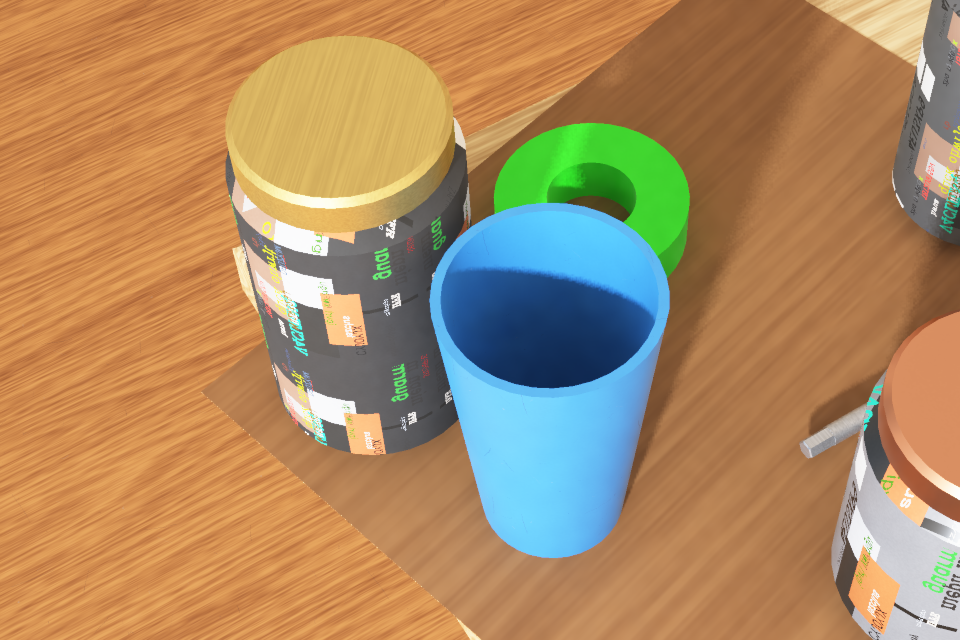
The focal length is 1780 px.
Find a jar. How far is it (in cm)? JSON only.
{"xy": [350, 234], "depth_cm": 50.2}
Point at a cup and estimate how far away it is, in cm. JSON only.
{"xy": [550, 331], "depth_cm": 55.5}
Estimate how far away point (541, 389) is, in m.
0.479
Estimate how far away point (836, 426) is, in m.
0.584
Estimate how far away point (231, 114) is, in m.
0.508
